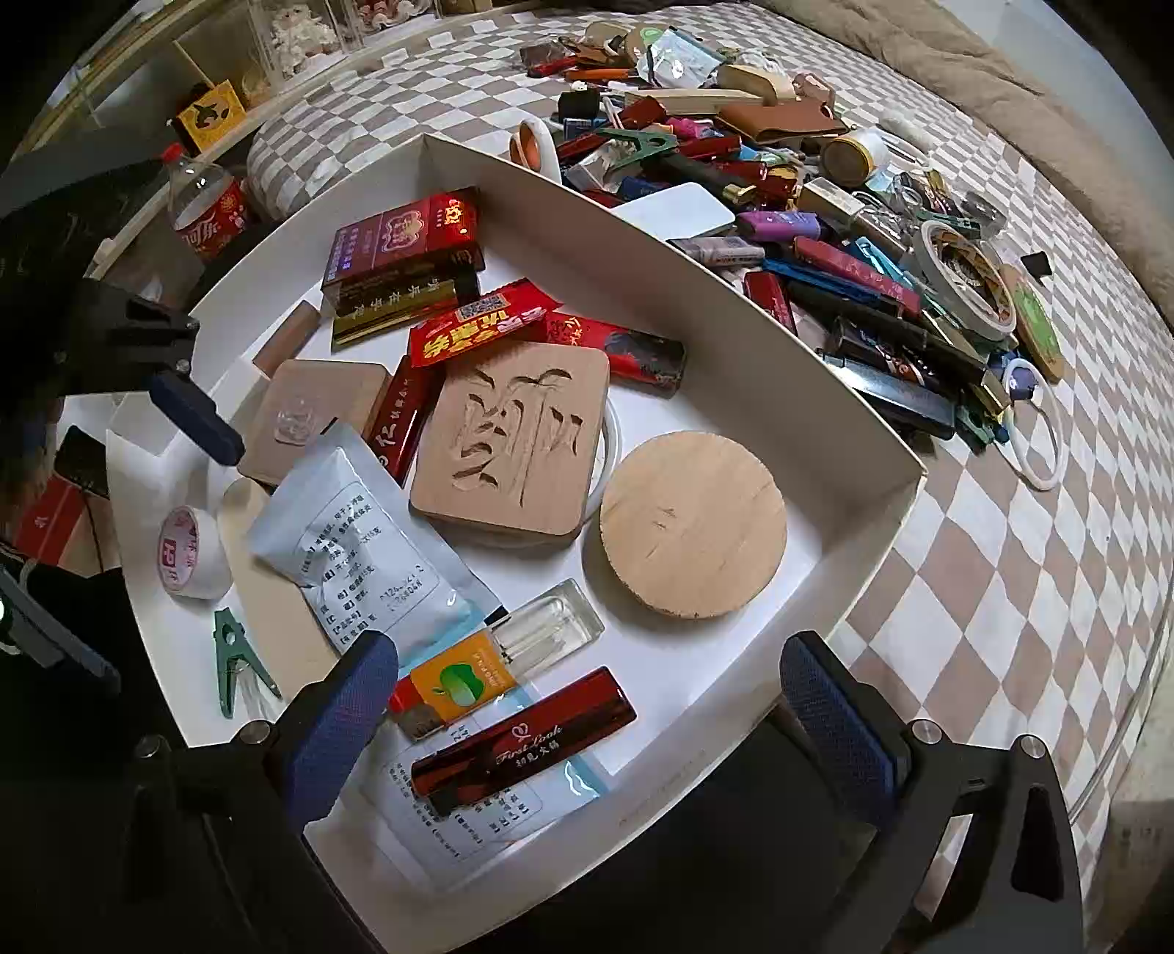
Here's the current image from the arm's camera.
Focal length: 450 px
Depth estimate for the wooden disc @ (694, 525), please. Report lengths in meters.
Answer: Approximately 0.153 m.
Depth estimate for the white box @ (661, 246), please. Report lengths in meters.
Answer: Approximately 0.155 m.
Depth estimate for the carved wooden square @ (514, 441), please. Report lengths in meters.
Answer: Approximately 0.161 m.
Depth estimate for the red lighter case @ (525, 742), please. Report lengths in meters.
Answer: Approximately 0.137 m.
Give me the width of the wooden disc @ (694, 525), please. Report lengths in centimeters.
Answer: Approximately 6.7 cm.
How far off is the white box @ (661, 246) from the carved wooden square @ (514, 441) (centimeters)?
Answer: Approximately 9.5 cm.
